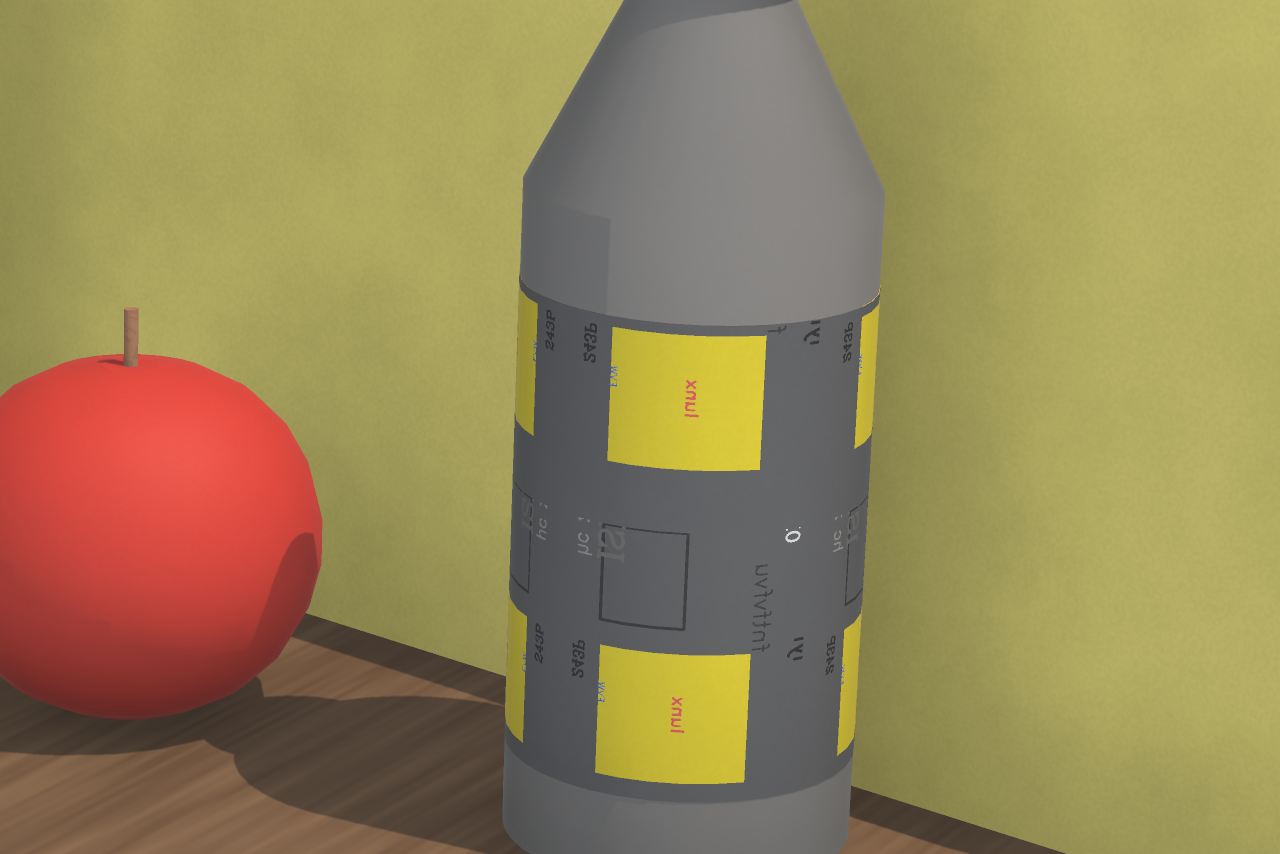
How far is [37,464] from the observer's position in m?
0.713

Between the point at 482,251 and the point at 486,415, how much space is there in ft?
0.099

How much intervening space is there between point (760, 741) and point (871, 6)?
122 mm

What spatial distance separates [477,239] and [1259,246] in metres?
0.162

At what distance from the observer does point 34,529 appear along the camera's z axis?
71.1cm

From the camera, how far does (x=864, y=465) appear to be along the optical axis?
679 millimetres

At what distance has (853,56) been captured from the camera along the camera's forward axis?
695mm

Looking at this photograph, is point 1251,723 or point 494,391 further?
point 494,391

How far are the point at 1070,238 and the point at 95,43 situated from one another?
0.729 ft

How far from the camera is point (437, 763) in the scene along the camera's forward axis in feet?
2.388

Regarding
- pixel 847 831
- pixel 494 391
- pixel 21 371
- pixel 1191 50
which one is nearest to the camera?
pixel 1191 50

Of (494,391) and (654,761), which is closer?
(654,761)

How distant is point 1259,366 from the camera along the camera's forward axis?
657 millimetres

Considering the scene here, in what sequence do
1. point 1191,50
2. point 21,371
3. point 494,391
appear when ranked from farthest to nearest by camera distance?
point 21,371
point 494,391
point 1191,50

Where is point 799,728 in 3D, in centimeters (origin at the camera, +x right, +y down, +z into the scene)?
(2.6, 4.9, 67.8)

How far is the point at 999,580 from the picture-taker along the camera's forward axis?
69.7 centimetres

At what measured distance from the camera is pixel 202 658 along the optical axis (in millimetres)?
720

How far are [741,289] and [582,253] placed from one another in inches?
1.02

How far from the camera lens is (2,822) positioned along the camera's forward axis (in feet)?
2.277

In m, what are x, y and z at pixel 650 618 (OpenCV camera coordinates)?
(0.002, 0.030, 0.666)

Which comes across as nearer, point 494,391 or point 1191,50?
point 1191,50

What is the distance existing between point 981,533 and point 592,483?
0.239ft

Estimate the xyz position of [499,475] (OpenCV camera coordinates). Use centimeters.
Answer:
(-2.5, 0.9, 76.3)
